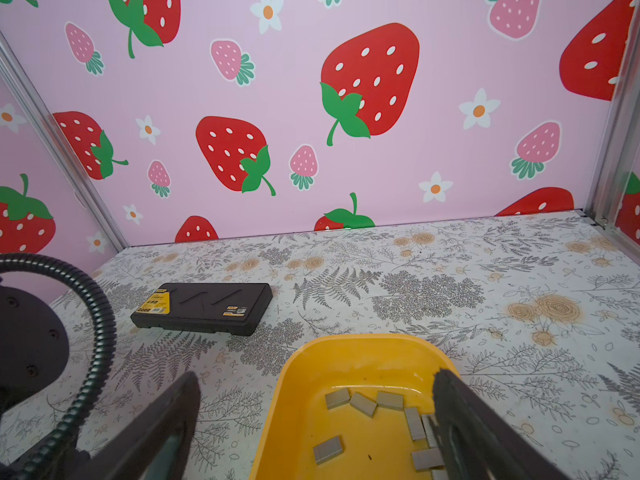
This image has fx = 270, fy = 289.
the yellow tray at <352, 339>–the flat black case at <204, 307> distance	283 mm
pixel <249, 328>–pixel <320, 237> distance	264 mm
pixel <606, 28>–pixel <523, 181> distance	227 mm
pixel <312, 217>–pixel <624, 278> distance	527 mm
